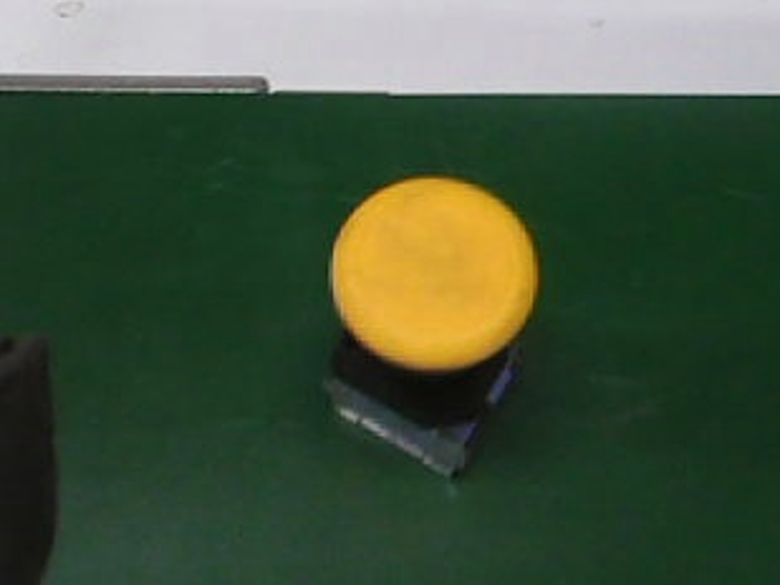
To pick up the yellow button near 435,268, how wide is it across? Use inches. 1.5 in
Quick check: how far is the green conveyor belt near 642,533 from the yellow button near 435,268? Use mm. 91 mm
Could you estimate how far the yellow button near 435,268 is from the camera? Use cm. 23.0 cm
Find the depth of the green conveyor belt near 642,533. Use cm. 27.6 cm
